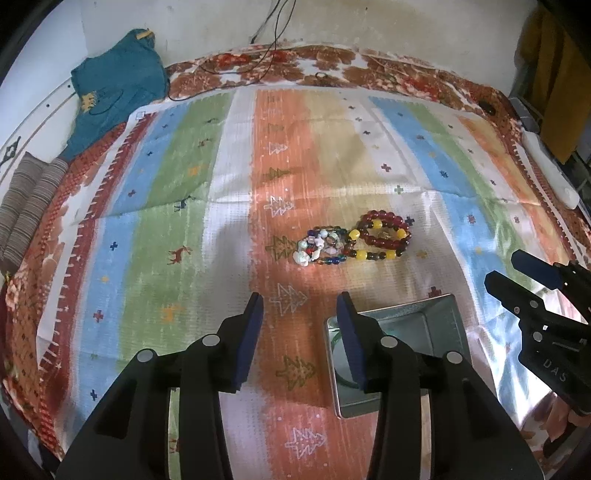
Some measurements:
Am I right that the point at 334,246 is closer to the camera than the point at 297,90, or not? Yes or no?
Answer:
yes
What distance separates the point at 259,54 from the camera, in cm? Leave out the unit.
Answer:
62.3
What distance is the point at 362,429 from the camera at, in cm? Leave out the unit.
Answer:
17.1
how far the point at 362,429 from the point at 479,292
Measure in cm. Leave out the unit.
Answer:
24.8
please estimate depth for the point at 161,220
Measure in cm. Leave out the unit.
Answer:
29.2
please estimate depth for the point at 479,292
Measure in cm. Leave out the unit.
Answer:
25.2
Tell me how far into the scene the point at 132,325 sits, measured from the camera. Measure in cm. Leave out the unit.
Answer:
21.3
